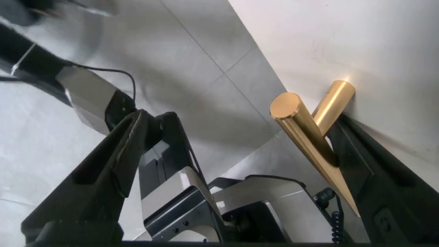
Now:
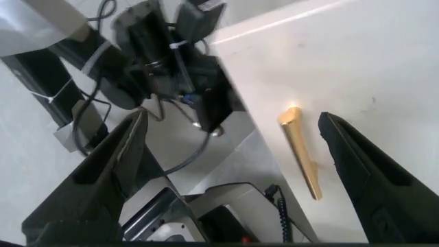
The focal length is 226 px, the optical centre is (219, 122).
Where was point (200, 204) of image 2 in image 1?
[238, 192]
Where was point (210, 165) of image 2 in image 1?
[258, 149]
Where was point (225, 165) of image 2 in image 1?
[274, 153]
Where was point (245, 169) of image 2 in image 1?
[296, 164]
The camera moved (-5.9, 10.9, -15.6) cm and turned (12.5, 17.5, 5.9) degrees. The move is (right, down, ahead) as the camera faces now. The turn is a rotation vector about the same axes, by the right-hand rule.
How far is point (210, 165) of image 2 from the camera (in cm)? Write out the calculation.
Match in image 1: (258, 149)
Lens distortion: small
Corrected for the turn = (258, 149) rotated by (-12.5, -17.5, -5.9) degrees = (194, 200)
Disparity in y = 200 − 165 = 35 px
Pixels from centre = 200 − 122 = 78 px
Depth = (focal length × move down − pixels from centre × move ahead) / disparity = (226 × 10.9 − 78 × (-15.6)) / 35 = (2463.4 − (-1216.8)) / 35 = 3680.2 / 35 = 105.1 cm
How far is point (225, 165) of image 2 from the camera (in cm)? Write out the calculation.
Match in image 1: (274, 153)
Lens distortion: small
Corrected for the turn = (274, 153) rotated by (-12.5, -17.5, -5.9) degrees = (210, 202)
Disparity in y = 202 − 165 = 37 px
Pixels from centre = 202 − 122 = 80 px
Depth = (focal length × move down − pixels from centre × move ahead) / disparity = (226 × 10.9 − 80 × (-15.6)) / 37 = (2463.4 − (-1248)) / 37 = 3711.4 / 37 = 100.3 cm
